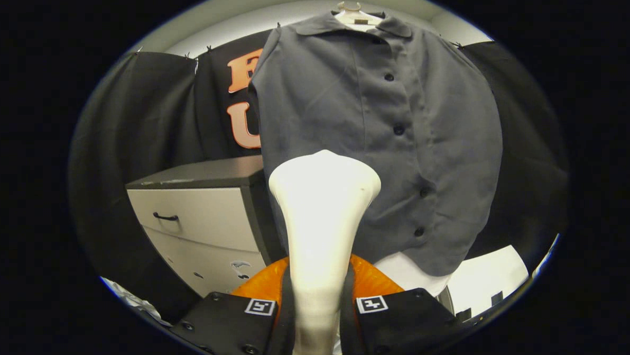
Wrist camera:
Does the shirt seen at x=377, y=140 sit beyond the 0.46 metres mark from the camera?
Nope.
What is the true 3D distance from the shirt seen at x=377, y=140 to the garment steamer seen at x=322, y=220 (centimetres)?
Roughly 17.2 centimetres in a straight line.
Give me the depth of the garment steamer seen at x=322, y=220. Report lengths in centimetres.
11.1 centimetres.
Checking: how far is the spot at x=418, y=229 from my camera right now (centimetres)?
Approximately 24.1 centimetres.
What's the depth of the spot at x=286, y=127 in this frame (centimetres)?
Close to 24.4 centimetres.
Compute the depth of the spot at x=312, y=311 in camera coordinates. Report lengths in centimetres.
Depth: 7.1 centimetres.
